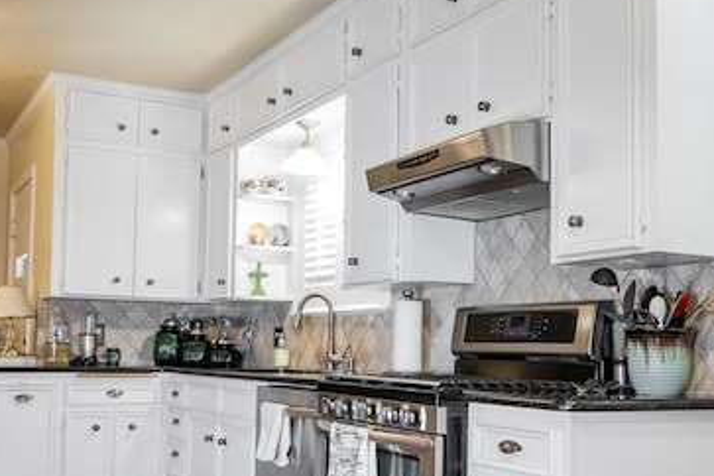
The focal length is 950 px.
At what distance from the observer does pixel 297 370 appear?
506 centimetres

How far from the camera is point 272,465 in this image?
3.79 meters

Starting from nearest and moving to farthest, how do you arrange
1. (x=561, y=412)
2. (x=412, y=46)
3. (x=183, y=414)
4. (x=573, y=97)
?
(x=561, y=412), (x=573, y=97), (x=412, y=46), (x=183, y=414)

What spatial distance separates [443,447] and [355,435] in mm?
447

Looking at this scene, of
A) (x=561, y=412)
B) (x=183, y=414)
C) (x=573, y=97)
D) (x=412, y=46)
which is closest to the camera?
(x=561, y=412)

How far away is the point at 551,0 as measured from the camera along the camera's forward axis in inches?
118

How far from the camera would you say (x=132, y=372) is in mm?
5209

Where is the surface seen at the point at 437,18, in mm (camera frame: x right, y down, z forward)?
(305, -826, 3629)

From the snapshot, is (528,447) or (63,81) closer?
(528,447)

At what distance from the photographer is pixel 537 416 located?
2.38m

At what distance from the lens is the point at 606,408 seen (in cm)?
234

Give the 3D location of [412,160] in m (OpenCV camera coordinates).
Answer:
(0.19, -0.27, 3.33)

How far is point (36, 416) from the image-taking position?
496 cm

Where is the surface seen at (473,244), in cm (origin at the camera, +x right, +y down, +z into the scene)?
(47, 3, 382)

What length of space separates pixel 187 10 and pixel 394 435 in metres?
2.54

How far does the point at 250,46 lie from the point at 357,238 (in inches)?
58.7

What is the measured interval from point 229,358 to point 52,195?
142cm

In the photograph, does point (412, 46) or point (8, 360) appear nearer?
point (412, 46)

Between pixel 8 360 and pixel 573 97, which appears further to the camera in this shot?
pixel 8 360

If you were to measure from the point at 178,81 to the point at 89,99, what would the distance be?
54cm

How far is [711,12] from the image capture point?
275 cm

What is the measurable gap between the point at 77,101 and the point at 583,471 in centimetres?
424

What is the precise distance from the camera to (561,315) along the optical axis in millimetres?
3100
